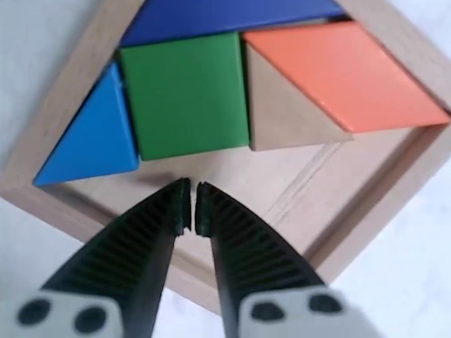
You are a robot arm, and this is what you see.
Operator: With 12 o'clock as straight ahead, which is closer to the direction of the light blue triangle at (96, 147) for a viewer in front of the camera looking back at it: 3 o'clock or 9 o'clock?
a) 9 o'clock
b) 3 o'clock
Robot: b
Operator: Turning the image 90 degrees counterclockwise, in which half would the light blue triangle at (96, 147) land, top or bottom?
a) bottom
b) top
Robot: a
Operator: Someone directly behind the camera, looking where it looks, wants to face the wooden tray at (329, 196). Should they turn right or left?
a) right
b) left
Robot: a
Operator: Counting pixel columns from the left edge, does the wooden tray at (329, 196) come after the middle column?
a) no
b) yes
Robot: b
